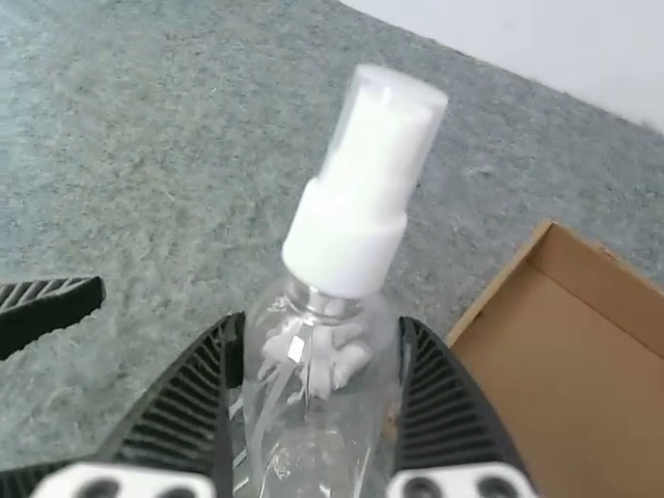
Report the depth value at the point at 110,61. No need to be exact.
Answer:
It's about 45 cm away.
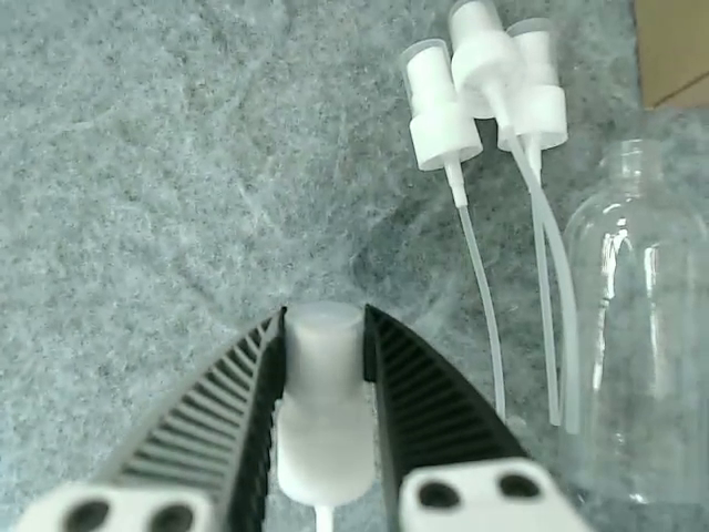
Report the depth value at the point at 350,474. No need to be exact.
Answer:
It's about 13 cm away.
